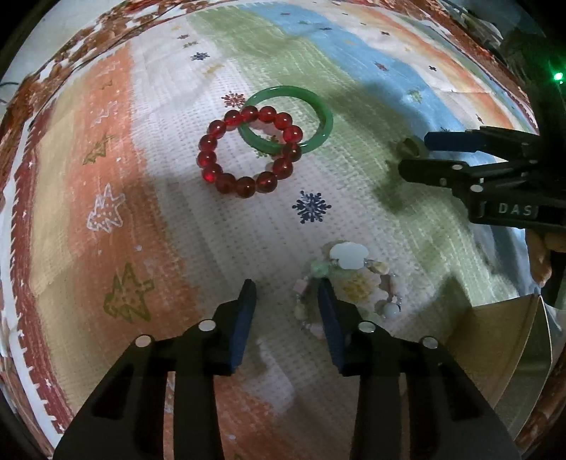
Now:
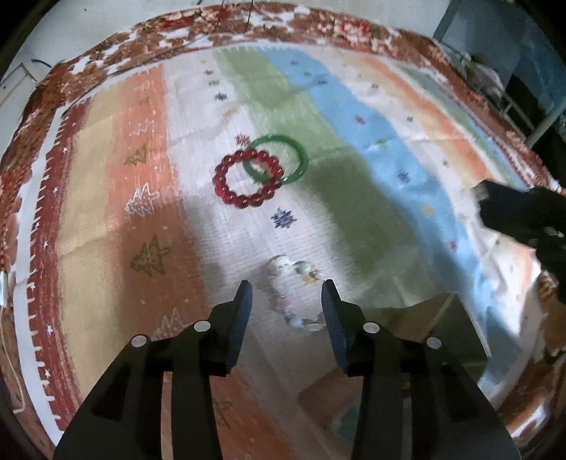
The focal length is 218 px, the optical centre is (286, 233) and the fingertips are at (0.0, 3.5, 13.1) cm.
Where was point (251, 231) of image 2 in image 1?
[265, 233]
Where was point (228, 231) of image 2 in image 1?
[230, 238]
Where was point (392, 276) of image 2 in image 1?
[458, 271]
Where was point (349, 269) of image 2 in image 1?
[410, 270]
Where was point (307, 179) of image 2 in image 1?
[335, 143]
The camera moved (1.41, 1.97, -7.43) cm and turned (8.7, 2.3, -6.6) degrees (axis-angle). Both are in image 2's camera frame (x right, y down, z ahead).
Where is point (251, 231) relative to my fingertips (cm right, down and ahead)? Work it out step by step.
Same point in image 1: (265, 233)
Lens distortion: small
Without the rotation = (265, 233) rotated by (-8.7, -2.3, 6.6) degrees = (254, 263)
Parallax in y = 263 - 231 = 32 px
Pixels from centre = 263 - 233 = 30 px
Depth = (focal length × move down - pixels from centre × move ahead) / parallax = (218 × 1.97 - 30 × (-7.43)) / 32 = (429.46 - (-222.9)) / 32 = 652.36 / 32 = 20.4 cm
Right of the camera = (x - centre x) × depth / focal length = (251 - 286) × 20.4 / 218 = -3.3 cm
Down from the camera = (y - centre y) × depth / focal length = (231 - 233) × 20.4 / 218 = -0.2 cm
From the fingertips = (right, down, depth) - fingertips = (-3.3, -0.2, 20.4) - (0.0, 3.5, 13.1) = (-3.3, -3.7, 7.3) cm
Would the fingertips close on that exact spot? no
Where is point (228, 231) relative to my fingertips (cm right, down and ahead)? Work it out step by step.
Same point in image 1: (230, 238)
Lens distortion: small
Without the rotation = (230, 238) rotated by (-8.7, -2.3, 6.6) degrees = (218, 264)
Parallax in y = 264 - 231 = 33 px
Pixels from centre = 264 - 233 = 31 px
Depth = (focal length × move down - pixels from centre × move ahead) / parallax = (218 × 1.97 - 31 × (-7.43)) / 33 = (429.46 - (-230.33)) / 33 = 659.79 / 33 = 20.0 cm
Right of the camera ≈ -5.5 cm
Down from the camera ≈ -0.3 cm
From the fingertips = (right, down, depth) - fingertips = (-5.5, -0.3, 20.0) - (0.0, 3.5, 13.1) = (-5.5, -3.8, 6.9) cm
Would the fingertips close on that exact spot? no
